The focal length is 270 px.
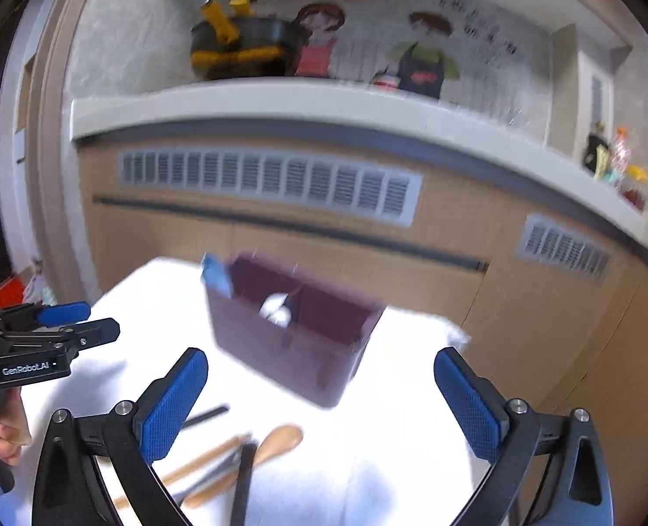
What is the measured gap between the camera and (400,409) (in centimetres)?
27.0

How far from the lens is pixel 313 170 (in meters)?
0.379

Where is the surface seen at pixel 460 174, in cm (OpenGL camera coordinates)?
(19.9, 13.0, -34.2)

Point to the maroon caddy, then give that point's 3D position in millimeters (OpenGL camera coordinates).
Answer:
[296,354], at (-25, -85, -239)

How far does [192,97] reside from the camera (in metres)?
0.328

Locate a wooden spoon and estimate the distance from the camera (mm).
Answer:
(274, 443), 213 mm

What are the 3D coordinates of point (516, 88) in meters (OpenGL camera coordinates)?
(0.698, 0.641, -0.630)

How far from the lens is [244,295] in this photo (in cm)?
34.0

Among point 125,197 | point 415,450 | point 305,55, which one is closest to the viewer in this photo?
point 415,450

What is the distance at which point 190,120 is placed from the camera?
369 millimetres

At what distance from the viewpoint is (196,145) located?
0.387m

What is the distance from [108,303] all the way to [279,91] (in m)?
0.416

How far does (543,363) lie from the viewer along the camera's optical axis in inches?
17.66

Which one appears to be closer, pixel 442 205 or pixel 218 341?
pixel 218 341

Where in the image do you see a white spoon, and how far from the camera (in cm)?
(275, 310), 24.8 cm

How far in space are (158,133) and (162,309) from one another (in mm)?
317

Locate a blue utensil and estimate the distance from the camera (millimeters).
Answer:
(216, 273), 281 millimeters

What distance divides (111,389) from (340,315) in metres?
0.292

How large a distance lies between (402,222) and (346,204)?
0.292ft

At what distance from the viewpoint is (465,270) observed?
0.405m

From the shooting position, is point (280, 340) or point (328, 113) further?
point (328, 113)
